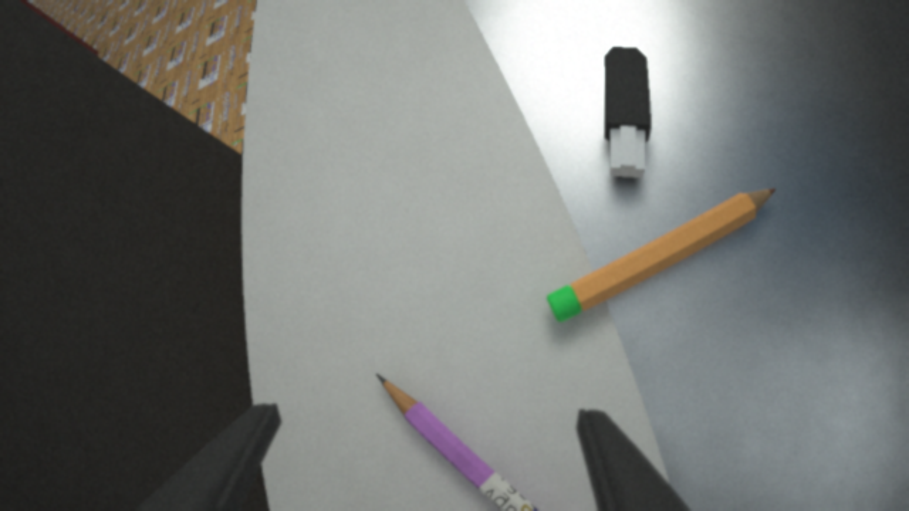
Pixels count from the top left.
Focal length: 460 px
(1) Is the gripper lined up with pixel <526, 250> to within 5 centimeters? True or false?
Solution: true
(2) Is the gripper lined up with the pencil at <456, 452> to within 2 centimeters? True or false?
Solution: false
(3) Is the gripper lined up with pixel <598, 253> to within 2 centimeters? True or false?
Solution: false
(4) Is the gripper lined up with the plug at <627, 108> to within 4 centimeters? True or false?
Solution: false
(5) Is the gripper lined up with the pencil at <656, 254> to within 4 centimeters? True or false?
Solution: false
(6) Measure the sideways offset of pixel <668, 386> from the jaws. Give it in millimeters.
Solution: That's 73 millimeters to the right.
